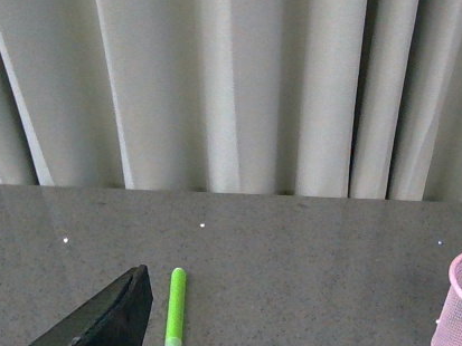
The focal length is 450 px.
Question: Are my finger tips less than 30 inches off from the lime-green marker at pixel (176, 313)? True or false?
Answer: true

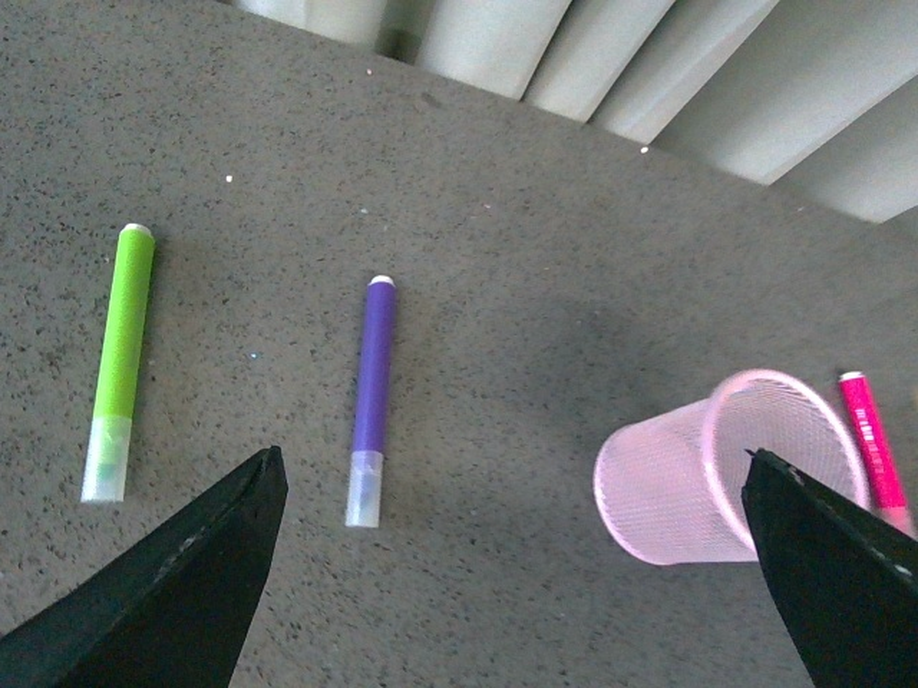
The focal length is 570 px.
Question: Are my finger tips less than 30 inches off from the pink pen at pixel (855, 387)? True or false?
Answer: true

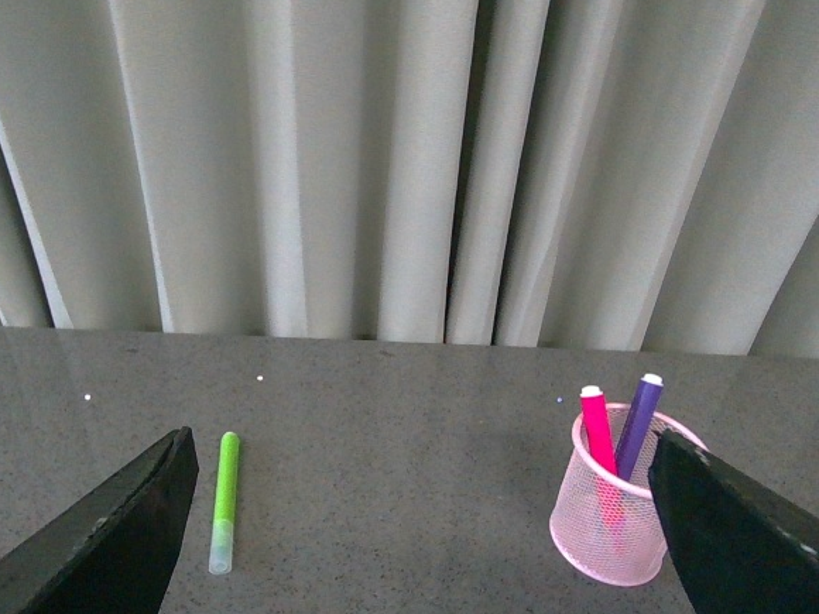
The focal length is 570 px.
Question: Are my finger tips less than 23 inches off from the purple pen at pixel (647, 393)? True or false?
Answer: true

